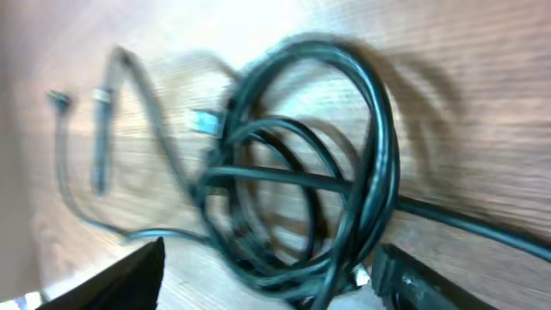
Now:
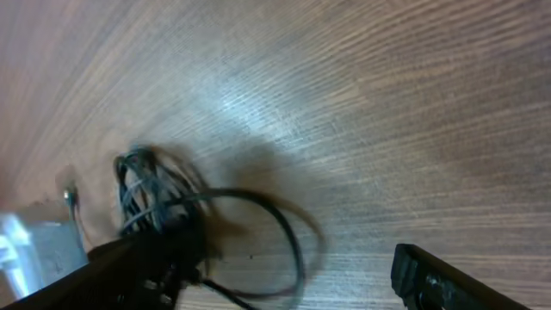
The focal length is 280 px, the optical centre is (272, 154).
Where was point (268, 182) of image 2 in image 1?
out of view
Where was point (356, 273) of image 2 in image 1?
out of view
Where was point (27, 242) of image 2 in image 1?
moved
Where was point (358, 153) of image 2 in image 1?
out of view
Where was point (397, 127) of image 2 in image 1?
out of view
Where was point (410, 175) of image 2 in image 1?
out of view
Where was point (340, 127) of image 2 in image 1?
out of view
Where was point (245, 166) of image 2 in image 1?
out of view
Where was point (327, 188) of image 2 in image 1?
out of view
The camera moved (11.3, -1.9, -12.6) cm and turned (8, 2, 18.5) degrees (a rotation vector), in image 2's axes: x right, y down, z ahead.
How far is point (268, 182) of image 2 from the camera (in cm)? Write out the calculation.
In image 1: out of view, so can't triangulate
Depth by eye ≈ 20.2 cm
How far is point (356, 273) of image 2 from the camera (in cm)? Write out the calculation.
In image 1: out of view, so can't triangulate
Depth by eye ≈ 17.9 cm
